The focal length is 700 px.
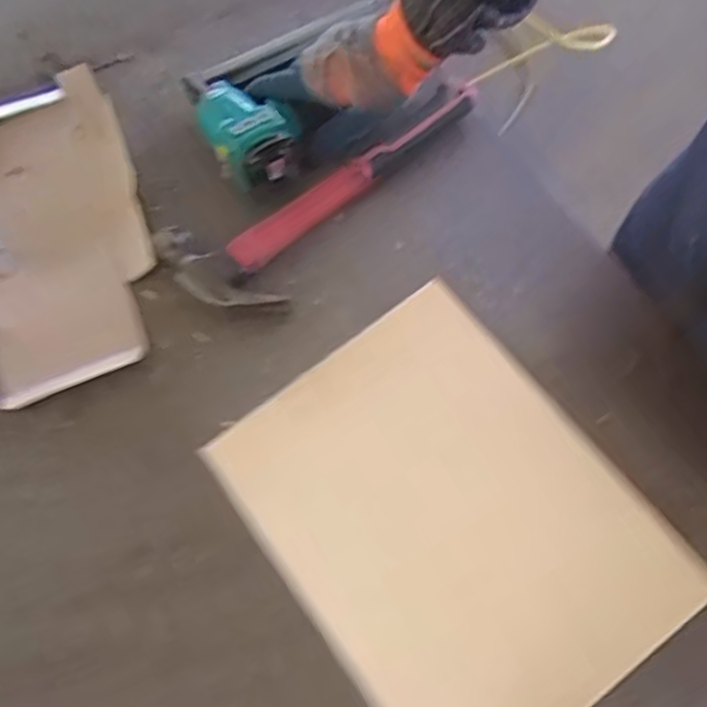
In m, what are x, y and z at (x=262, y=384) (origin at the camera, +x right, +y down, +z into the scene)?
(-0.074, 0.026, 0.573)

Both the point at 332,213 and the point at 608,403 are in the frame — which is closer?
the point at 608,403

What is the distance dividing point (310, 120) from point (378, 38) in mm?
92

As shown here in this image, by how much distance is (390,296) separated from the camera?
602 millimetres

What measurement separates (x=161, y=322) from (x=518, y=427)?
30.6 cm

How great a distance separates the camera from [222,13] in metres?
0.75

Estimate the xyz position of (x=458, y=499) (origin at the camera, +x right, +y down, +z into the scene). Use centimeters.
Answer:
(8.1, 11.2, 54.0)

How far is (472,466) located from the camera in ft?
1.79

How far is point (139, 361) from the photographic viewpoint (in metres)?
0.57

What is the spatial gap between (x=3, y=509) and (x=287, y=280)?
0.29 meters

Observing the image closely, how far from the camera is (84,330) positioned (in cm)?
61.4

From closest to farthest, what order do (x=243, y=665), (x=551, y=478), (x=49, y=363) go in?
(x=243, y=665) → (x=551, y=478) → (x=49, y=363)

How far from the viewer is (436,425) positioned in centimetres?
54.8

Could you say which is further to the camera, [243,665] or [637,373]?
[637,373]

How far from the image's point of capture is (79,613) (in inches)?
20.05

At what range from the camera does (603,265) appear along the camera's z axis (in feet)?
2.04

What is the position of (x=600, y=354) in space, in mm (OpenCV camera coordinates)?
(203, 1, 577)

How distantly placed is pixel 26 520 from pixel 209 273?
0.24 metres

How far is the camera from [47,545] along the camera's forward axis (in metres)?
0.53

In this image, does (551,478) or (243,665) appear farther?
(551,478)

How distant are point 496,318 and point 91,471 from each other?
348 millimetres

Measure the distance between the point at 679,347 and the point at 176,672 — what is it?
45.9 centimetres

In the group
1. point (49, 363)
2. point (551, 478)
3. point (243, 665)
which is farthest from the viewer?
point (49, 363)
